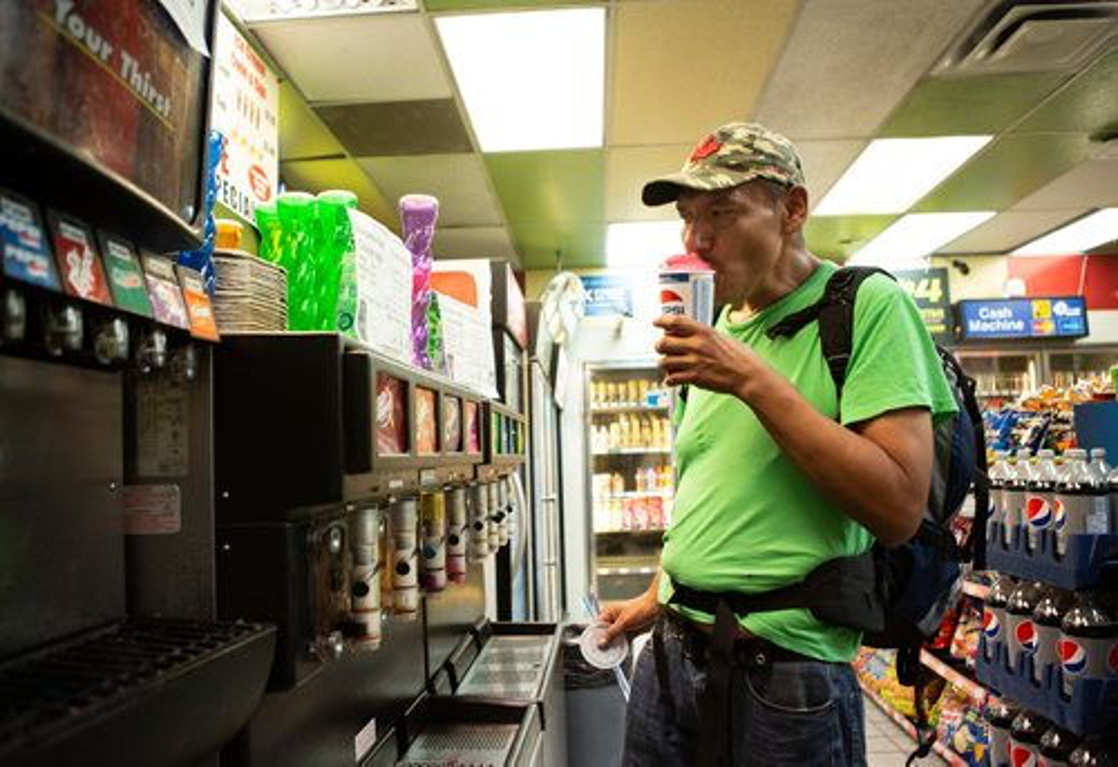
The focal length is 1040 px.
How broad is the black backpack at pixel column 933, row 544? (Unit: metres) A rough figure will do.

0.3 m.

Which measures more along its longest side: the black backpack at pixel column 933, row 544 or the beverage dispenser nozzle at pixel column 365, row 578?

The black backpack.

What depth would a depth sensor at the camera report for the beverage dispenser nozzle at pixel column 365, row 578? (Unit: metres) A rough figure will do.

1.4 m.

